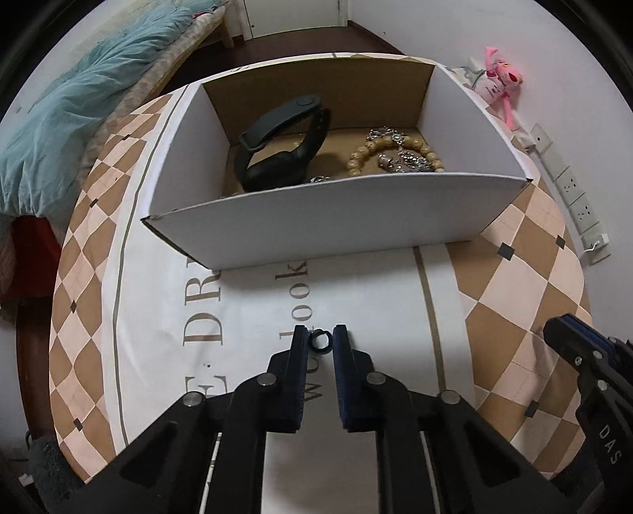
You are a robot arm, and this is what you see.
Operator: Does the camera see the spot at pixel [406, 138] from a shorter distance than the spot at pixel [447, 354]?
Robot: No
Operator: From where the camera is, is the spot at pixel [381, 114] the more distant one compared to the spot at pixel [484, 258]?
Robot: Yes
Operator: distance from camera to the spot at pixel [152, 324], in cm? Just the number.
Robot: 13.6
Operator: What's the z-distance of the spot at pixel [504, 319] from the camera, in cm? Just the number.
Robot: 12.3
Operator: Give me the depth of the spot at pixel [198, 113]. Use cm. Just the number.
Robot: 12.0
